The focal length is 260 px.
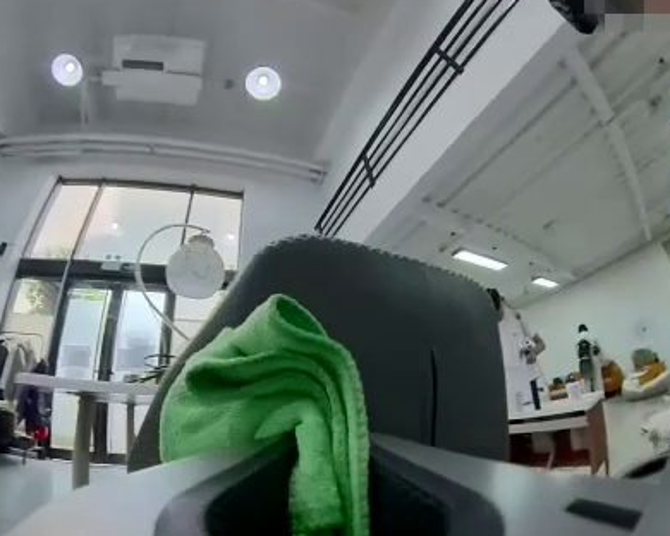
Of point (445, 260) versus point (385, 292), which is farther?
point (445, 260)

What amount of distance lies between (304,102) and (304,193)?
1709 millimetres

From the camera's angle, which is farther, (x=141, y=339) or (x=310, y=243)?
(x=141, y=339)

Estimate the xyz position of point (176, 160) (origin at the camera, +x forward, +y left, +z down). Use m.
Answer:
(4.185, 2.849, -2.060)

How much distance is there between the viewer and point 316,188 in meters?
5.41

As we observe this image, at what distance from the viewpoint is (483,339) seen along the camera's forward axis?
259mm

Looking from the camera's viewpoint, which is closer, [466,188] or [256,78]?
[466,188]

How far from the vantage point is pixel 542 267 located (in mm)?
4606

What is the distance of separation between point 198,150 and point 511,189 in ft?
15.80

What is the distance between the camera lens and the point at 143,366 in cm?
276.6

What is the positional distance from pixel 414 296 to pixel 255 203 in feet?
15.94

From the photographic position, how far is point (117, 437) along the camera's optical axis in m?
2.17

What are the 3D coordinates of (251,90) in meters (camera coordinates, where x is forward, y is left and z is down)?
(3.593, 1.223, -2.801)

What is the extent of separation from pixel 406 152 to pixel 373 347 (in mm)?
2778

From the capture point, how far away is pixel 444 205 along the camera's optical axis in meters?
3.01

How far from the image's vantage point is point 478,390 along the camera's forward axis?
0.751 ft

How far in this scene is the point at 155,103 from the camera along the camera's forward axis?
3957 mm

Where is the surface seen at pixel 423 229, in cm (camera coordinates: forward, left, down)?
(341.0, -117.0, -52.6)

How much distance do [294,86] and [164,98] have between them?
2.19 meters

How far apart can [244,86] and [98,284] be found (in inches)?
161.16

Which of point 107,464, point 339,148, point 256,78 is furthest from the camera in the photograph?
point 339,148

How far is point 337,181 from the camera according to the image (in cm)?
457.3

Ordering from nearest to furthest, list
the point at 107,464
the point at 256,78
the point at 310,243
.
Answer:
the point at 310,243, the point at 107,464, the point at 256,78
